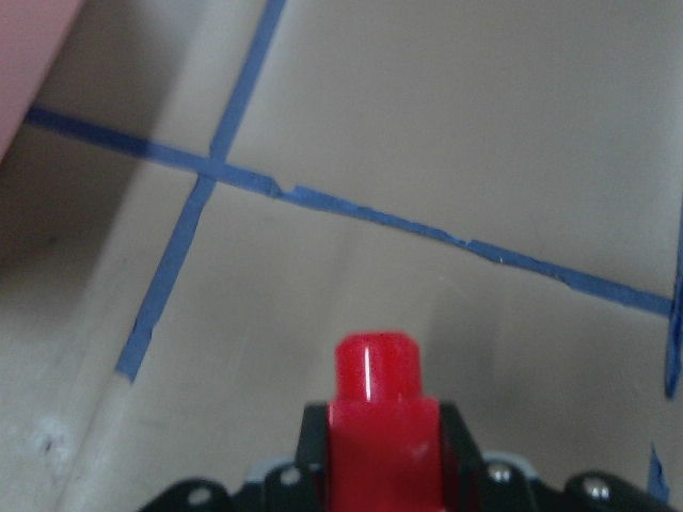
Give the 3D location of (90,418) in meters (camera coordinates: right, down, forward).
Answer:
(-0.108, 0.069, 0.211)

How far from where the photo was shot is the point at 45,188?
0.235 m

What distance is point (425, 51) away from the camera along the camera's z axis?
0.264m

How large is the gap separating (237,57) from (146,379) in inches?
6.50

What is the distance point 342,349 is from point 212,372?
3.37 inches

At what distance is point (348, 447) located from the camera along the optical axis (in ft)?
0.449

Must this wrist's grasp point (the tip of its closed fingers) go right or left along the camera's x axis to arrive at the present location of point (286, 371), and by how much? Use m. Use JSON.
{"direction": "left", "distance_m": 0.037}

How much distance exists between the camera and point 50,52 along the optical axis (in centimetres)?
24.0

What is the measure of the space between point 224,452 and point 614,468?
0.170 metres

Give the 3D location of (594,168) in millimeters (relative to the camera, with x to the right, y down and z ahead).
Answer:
(128, -45, 252)

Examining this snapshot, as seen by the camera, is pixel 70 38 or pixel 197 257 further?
pixel 70 38

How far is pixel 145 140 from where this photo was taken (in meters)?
0.244

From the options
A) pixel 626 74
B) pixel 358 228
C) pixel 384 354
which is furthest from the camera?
pixel 626 74

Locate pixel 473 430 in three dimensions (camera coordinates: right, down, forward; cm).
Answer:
(5.7, 7.7, 21.8)

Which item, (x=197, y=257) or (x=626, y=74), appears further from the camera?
(x=626, y=74)

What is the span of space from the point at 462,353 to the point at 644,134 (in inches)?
6.00

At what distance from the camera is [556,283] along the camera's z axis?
0.236 meters

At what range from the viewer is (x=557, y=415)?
221 millimetres

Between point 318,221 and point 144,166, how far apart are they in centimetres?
8.8

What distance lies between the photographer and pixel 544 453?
0.712ft

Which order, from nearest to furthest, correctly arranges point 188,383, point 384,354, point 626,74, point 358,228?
point 384,354, point 188,383, point 358,228, point 626,74

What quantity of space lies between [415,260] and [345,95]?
93mm

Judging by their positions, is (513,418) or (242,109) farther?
(242,109)

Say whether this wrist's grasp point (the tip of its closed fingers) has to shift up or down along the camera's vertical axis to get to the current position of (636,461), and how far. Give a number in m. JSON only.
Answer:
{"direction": "down", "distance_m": 0.033}

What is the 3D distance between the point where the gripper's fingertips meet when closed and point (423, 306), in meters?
0.082

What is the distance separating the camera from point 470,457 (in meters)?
0.123

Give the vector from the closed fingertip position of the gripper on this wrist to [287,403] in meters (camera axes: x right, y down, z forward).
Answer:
(-0.036, 0.007, 0.057)
